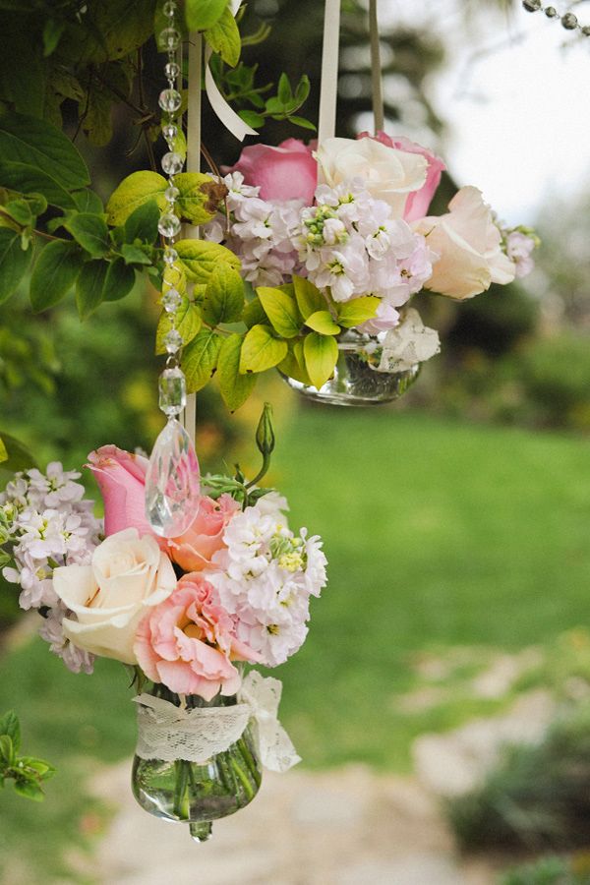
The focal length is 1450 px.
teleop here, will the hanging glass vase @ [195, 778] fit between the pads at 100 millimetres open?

yes

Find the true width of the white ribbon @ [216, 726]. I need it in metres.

0.023 metres wide.

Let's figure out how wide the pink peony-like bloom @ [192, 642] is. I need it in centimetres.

The pink peony-like bloom @ [192, 642]: about 5.2 centimetres.

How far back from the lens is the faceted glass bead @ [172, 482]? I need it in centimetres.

Depth: 67.1 centimetres.

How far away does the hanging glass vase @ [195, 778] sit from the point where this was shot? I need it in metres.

0.729 metres.

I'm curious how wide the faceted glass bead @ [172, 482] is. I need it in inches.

Maybe 1.0 inches.

